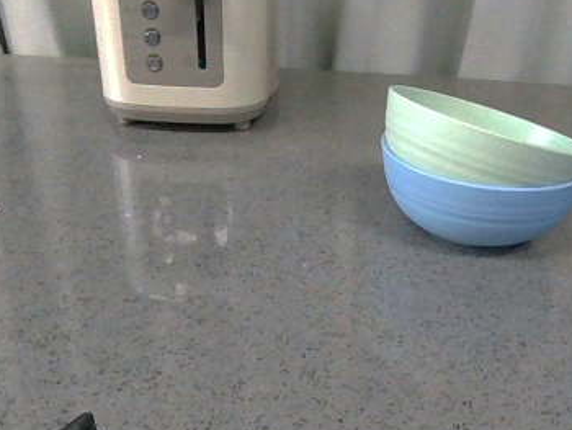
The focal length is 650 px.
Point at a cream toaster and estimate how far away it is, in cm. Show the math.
Position in the image: (178, 10)
Edges: (93, 13), (275, 13)
Apparent size = 275 − 93 = 182 px
True size ≈ 15.0 cm
Distance from the camera = focal length × true size / apparent size = 650 × 15.0 / 182 = 53.6 cm
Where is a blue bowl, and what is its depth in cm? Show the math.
Position in the image: (484, 205)
Edges: (389, 186), (569, 212)
Apparent size = √((569 − 389)² + (212 − 186)²) = 182 px
True size ≈ 11.1 cm
Distance from the camera = focal length × true size / apparent size = 650 × 11.1 / 182 = 39.6 cm
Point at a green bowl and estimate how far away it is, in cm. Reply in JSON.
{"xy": [484, 141], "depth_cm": 36.7}
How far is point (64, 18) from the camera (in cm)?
79.1
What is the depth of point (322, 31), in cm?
79.6
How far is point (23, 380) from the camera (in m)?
0.297
